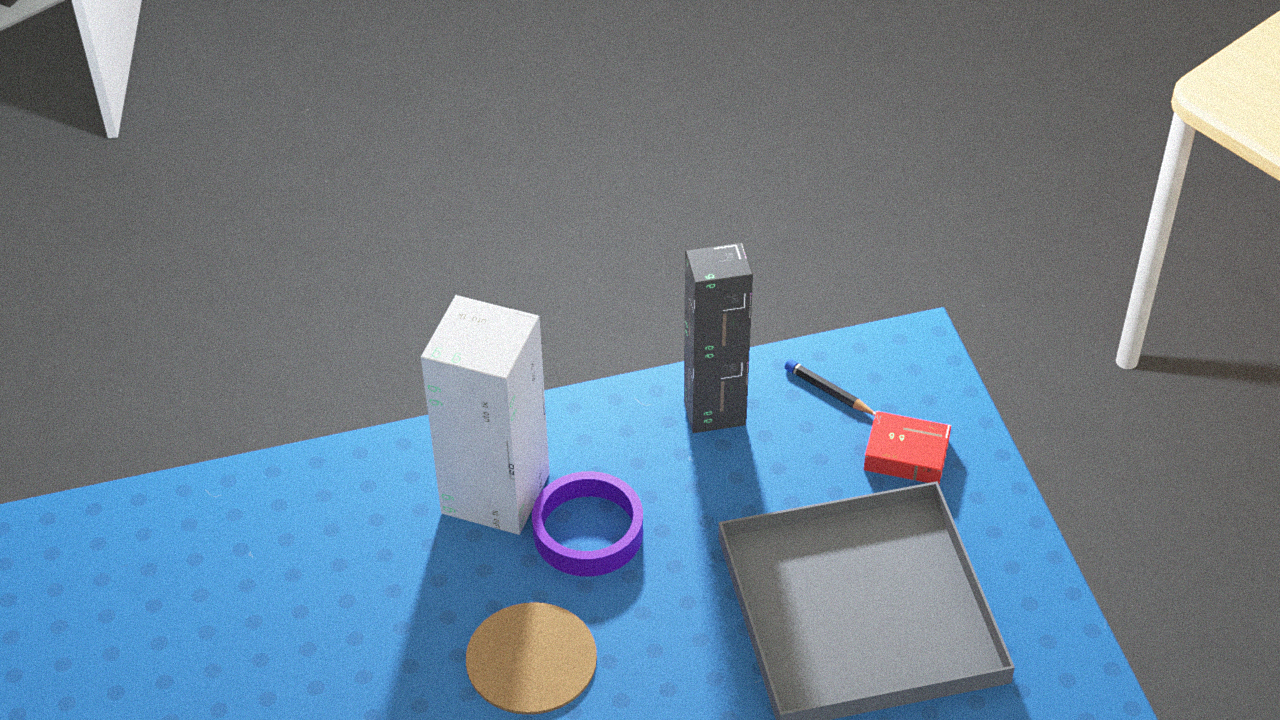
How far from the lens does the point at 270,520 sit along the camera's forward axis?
1743 millimetres

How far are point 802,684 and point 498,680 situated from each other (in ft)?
0.782

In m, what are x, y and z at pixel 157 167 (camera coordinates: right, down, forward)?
(-0.703, -0.280, 3.020)

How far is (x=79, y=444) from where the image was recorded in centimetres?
266.4

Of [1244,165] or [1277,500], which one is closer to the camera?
[1277,500]

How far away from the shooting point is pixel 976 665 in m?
1.635

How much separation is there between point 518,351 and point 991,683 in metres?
0.451

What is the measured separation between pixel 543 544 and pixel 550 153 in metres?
1.412

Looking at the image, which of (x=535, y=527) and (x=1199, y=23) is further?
(x=1199, y=23)

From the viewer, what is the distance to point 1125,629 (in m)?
2.455

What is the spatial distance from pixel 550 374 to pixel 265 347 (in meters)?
0.387

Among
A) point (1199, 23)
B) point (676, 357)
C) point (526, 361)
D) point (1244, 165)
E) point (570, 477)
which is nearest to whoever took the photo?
point (526, 361)

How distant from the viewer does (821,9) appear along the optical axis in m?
3.254

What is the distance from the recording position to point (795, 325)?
9.168 ft

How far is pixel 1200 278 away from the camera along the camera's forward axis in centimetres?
284.7

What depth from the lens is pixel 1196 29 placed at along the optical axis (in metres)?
3.212

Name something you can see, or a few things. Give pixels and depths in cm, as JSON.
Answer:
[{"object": "tray", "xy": [863, 604], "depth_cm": 167.5}, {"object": "coaster", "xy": [531, 658], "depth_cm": 164.2}]

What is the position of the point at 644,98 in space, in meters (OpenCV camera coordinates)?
(0.007, -0.393, 3.114)
